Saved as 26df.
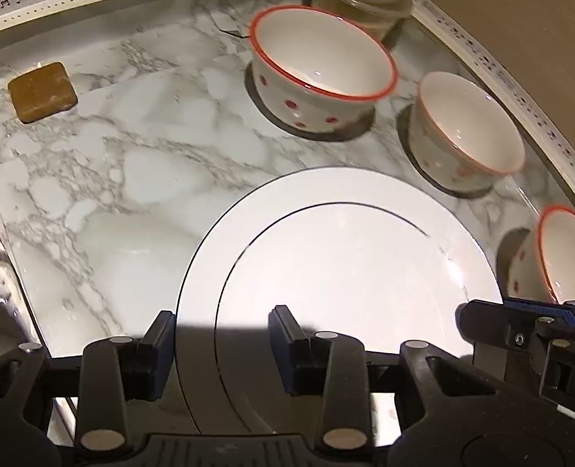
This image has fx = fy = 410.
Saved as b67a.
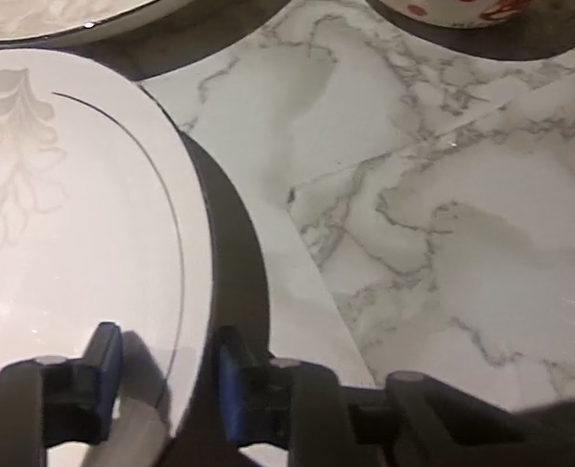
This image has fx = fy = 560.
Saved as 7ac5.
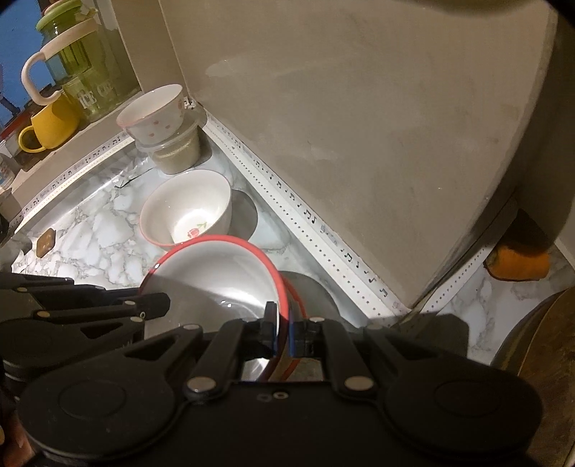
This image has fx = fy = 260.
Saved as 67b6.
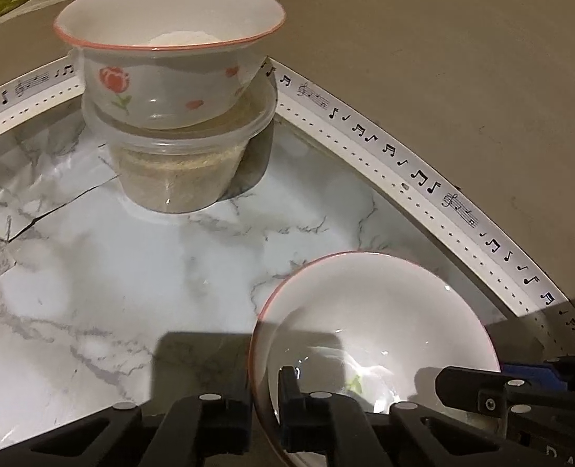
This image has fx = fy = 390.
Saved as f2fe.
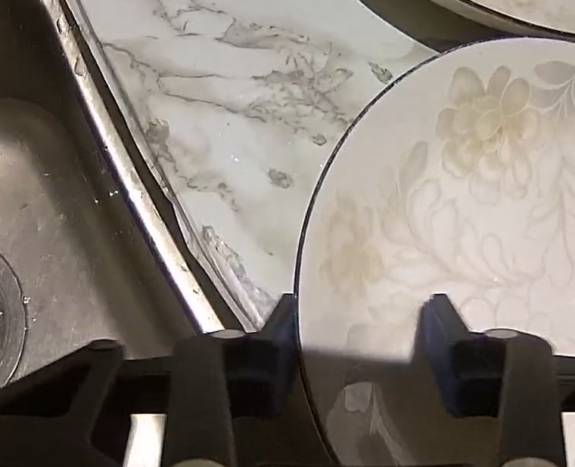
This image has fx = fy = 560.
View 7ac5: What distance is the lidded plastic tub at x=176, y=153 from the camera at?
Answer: 38.1 cm
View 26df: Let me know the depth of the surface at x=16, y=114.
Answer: 26.7 cm
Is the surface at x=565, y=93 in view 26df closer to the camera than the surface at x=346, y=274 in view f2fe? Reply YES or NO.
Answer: NO
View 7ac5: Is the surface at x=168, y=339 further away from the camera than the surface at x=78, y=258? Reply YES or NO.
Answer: NO
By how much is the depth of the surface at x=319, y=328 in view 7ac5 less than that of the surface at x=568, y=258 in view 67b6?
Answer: 7.3 cm
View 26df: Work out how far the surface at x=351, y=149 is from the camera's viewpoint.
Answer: 34.2 cm
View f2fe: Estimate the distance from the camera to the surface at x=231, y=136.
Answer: 20.1 cm
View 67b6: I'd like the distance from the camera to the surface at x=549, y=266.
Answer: 18.3 cm
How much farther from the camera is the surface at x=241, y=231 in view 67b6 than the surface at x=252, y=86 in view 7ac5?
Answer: 4.8 cm
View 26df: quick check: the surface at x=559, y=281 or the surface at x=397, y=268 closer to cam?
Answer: the surface at x=397, y=268
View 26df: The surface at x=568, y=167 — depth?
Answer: 34.5 cm
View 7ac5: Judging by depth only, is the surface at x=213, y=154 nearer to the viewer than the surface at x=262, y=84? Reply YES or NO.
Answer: NO
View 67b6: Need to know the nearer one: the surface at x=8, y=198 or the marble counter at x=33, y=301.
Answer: the marble counter at x=33, y=301
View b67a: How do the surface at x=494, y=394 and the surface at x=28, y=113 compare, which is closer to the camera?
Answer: the surface at x=494, y=394
